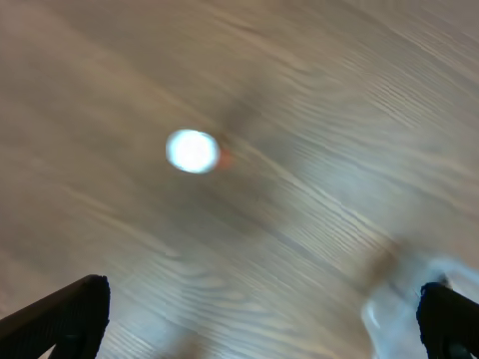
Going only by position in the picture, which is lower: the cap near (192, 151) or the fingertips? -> the fingertips
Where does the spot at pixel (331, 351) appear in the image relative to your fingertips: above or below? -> below
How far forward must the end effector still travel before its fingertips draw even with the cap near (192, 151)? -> around 17.7cm
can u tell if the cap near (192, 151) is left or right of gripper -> left
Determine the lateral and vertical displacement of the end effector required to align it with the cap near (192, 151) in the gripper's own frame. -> left by 5.7cm, down by 2.3cm
